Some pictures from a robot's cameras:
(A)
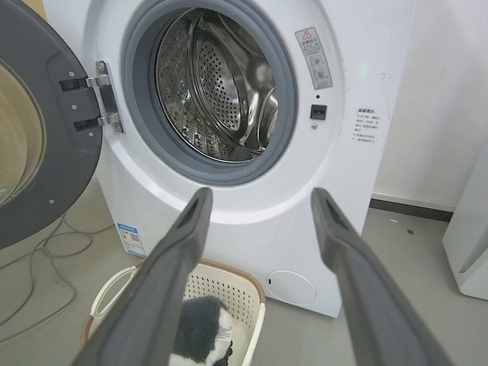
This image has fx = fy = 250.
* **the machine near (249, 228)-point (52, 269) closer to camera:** The machine near (249, 228)
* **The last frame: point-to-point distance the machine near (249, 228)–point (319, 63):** 12.8 inches
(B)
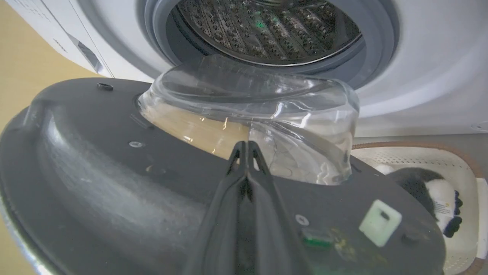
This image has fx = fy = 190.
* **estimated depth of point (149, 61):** 13.0 inches
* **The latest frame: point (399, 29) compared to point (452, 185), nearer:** Point (399, 29)
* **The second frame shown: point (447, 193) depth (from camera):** 12.6 inches
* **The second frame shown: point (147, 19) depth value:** 8.6 inches
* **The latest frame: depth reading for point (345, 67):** 11.4 inches
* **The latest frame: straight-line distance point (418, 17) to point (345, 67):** 5.3 inches
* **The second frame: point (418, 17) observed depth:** 6.1 inches
